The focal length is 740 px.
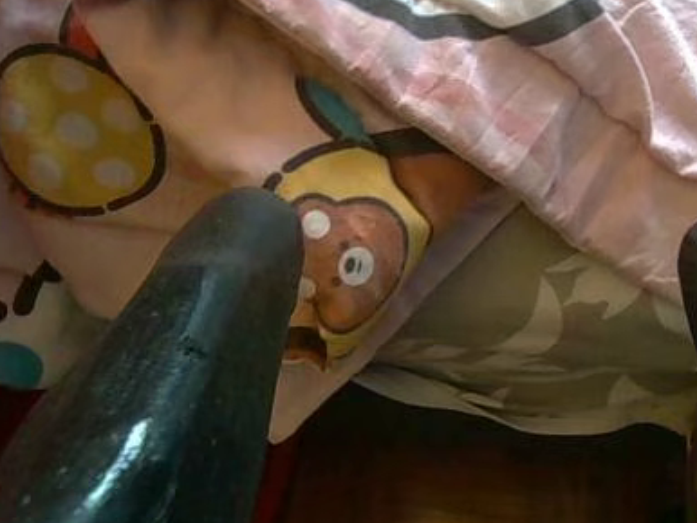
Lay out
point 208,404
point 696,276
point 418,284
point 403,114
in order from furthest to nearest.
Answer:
point 418,284, point 403,114, point 696,276, point 208,404

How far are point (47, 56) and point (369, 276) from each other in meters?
0.15

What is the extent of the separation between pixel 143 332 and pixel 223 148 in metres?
0.19

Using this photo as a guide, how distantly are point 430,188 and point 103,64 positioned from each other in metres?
0.13

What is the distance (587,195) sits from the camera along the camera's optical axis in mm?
297

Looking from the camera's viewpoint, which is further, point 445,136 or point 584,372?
point 584,372

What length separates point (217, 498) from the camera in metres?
0.07

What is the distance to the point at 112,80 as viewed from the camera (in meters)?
0.29

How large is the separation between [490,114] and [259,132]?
8.5cm

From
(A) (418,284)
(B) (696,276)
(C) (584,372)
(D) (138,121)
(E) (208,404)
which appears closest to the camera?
(E) (208,404)

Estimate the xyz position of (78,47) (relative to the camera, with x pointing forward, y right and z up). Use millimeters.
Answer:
(281, -101, 81)

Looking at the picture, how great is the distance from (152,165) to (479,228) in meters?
0.14

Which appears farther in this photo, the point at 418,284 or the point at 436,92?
the point at 418,284

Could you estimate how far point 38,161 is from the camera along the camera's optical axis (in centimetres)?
29.8

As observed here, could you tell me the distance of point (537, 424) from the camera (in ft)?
1.54

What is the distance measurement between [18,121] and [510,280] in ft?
0.70

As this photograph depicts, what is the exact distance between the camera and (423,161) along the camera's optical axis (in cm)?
26.7

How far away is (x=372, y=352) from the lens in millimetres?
332

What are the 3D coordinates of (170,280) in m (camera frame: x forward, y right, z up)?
(0.076, -0.017, -0.002)

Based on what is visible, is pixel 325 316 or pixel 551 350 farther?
pixel 551 350

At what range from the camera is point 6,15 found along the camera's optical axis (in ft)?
0.97

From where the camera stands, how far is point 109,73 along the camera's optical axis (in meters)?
0.28

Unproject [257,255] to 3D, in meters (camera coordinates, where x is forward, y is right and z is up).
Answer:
(0.085, -0.010, 0.001)
